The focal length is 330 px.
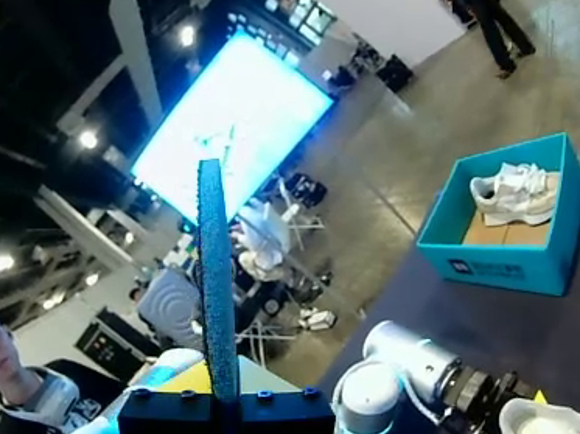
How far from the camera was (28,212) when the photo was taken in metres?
4.797

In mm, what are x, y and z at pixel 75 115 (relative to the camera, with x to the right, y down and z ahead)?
(-3687, -1887, 4693)

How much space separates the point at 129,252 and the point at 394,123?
17.548 ft

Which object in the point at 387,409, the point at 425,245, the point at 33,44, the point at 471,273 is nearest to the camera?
the point at 387,409

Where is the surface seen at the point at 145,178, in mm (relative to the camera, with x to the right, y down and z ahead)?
(-812, -231, 1725)

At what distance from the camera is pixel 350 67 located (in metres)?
6.276

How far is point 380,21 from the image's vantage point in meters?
5.031

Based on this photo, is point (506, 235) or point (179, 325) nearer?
point (506, 235)

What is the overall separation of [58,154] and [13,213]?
1437 mm

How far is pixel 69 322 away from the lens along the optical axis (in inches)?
168.42

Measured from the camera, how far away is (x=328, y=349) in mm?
2339

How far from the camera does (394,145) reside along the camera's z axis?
405.7 centimetres

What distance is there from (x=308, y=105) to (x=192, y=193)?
2.646ft

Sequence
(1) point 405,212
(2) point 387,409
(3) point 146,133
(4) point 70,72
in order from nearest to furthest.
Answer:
(2) point 387,409 → (1) point 405,212 → (4) point 70,72 → (3) point 146,133

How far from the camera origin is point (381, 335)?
58.0 cm

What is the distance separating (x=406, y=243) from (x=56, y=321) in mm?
5173

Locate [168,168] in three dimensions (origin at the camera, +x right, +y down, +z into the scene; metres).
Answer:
(-0.667, -0.277, 1.725)

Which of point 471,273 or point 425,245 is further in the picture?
point 425,245

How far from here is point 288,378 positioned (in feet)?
7.958

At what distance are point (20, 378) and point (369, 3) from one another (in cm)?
640.6

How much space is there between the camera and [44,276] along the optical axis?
16.899ft

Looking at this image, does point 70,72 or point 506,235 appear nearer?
point 506,235

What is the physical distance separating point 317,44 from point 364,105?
158.3 cm
